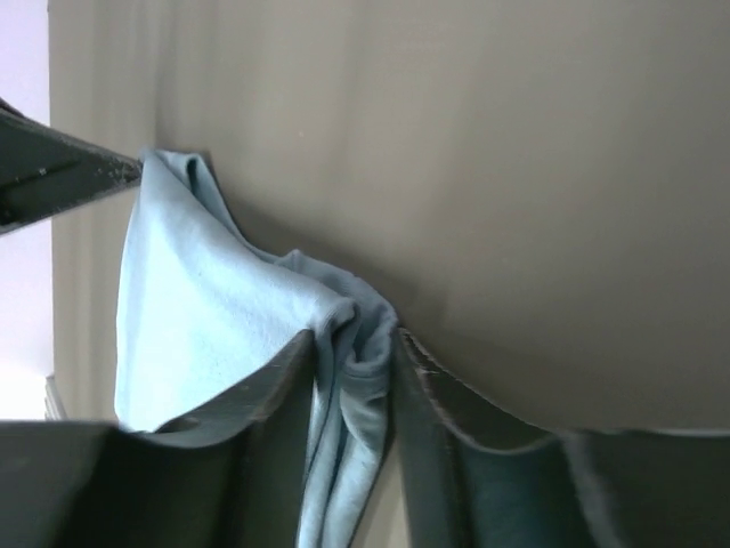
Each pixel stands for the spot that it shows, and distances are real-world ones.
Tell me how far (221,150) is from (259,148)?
0.04 meters

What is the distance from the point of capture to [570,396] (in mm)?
112

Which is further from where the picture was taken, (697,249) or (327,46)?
(327,46)

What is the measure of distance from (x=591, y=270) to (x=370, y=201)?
0.258 ft

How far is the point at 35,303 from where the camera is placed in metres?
0.71

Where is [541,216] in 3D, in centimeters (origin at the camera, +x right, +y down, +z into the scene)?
(4.5, -1.6, 11.4)

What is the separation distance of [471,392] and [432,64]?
0.10m

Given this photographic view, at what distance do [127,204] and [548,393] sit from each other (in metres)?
0.36

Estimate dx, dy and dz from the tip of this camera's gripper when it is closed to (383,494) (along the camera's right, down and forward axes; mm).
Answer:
(11, 60, 15)

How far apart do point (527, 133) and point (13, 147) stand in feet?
0.88

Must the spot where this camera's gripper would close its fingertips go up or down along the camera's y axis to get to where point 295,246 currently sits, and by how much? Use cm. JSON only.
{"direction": "up", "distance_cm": 3.4}

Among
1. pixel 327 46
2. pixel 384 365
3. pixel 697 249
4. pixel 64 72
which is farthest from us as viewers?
pixel 64 72

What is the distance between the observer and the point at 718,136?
8.7 cm

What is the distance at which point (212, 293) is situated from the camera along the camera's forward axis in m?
0.19

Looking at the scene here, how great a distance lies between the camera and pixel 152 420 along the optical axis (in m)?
0.25

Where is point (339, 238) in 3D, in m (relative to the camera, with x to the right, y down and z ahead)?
(-0.010, -0.015, 0.173)

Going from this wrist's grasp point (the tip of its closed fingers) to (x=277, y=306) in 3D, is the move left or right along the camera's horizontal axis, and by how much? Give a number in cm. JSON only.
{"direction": "left", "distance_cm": 2.8}

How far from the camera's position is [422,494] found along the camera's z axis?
0.08m

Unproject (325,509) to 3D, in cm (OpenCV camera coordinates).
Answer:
(-1.4, 8.4, 16.1)

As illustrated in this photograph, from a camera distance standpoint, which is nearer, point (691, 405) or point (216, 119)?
point (691, 405)

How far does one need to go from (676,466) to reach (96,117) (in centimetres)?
50.4

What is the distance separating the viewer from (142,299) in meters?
0.26

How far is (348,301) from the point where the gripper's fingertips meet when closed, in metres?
0.01

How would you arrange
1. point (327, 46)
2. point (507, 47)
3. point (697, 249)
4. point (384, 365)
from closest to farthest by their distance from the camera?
point (697, 249)
point (507, 47)
point (384, 365)
point (327, 46)

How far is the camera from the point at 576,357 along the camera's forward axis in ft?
0.36

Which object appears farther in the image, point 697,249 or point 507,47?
point 507,47

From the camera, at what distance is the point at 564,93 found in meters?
0.11
